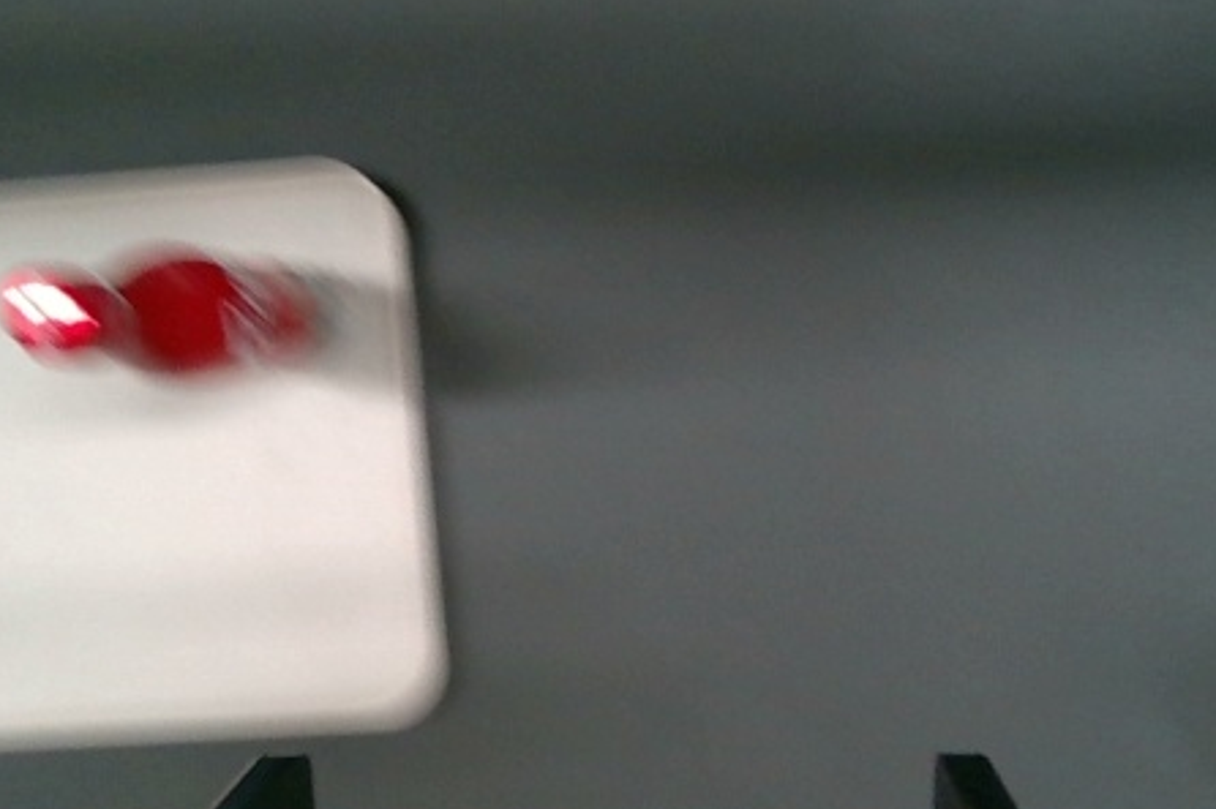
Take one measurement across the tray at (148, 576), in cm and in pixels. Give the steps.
Real size ≈ 27.5 cm
Edge pixels: (92, 178), (123, 741)
Apparent size = √((123 − 92)² + (741 − 178)²) = 564 px
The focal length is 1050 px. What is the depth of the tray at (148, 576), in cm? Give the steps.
Depth = focal length × real size / apparent size = 1050 × 27.5 / 564 = 51.2 cm
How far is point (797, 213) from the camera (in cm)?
49.3
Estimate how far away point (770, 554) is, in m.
0.504
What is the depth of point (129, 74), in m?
0.493
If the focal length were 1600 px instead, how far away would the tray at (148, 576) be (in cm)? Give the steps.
Depth = focal length × real size / apparent size = 1600 × 27.5 / 564 = 78.0 cm
